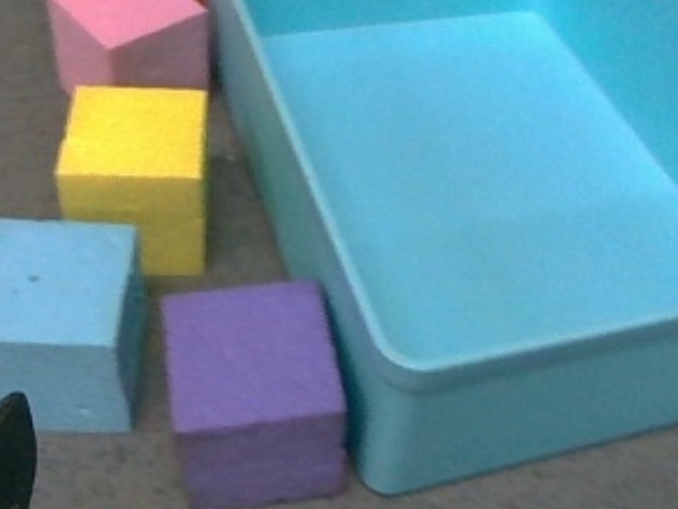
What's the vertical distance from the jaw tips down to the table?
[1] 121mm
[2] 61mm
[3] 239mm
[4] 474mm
3
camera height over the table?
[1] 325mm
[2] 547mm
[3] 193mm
1
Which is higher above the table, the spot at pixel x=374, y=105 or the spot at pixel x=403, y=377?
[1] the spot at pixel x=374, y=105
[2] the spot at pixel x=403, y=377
2
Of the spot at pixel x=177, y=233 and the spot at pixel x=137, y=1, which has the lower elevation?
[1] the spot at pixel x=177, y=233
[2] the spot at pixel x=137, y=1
1
